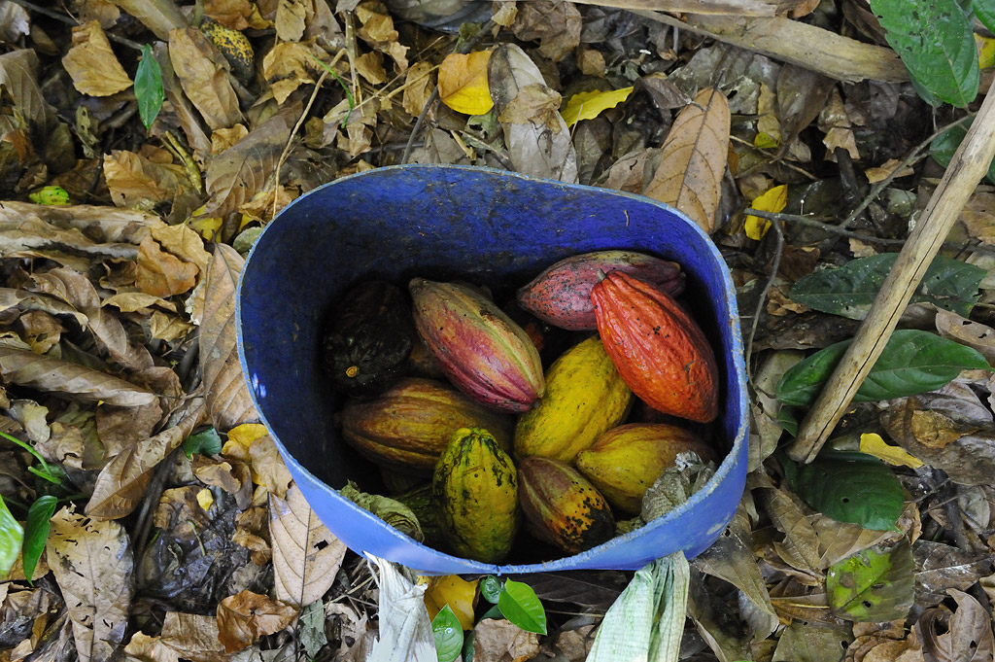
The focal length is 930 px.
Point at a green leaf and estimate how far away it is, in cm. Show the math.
Position in the image: (888, 372)
Edge pixels: (777, 384), (980, 355)
Apparent size = √((980 − 777)² + (384 − 355)²) = 205 px
Actual size ≈ 23.2 cm
Distance from the camera = focal length × actual size ÷ apparent size = 930 × 23.2 ÷ 205 = 105.2 cm
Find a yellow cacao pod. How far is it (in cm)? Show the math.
Position in the image: (477, 496)
Edge pixels: (467, 428), (486, 563)
Apparent size = √((486 − 467)² + (563 − 428)²) = 136 px
Actual size ≈ 13.2 cm
Distance from the camera = focal length × actual size ÷ apparent size = 930 × 13.2 ÷ 136 = 90.3 cm
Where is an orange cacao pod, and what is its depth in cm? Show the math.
Position in the image: (657, 347)
Edge pixels: (603, 280), (712, 419)
Apparent size = √((712 − 603)² + (419 − 280)²) = 177 px
Actual size ≈ 17.5 cm
Distance from the camera = focal length × actual size ÷ apparent size = 930 × 17.5 ÷ 177 = 91.9 cm
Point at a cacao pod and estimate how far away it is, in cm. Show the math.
Position in the image: (415, 425)
Edge pixels: (343, 431), (508, 417)
Apparent size = √((508 − 343)² + (431 − 417)²) = 166 px
Actual size ≈ 17.5 cm
Distance from the camera = focal length × actual size ÷ apparent size = 930 × 17.5 ÷ 166 = 98.0 cm
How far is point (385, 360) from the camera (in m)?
0.995
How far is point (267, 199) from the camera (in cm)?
123.8
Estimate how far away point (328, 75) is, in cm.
127.5
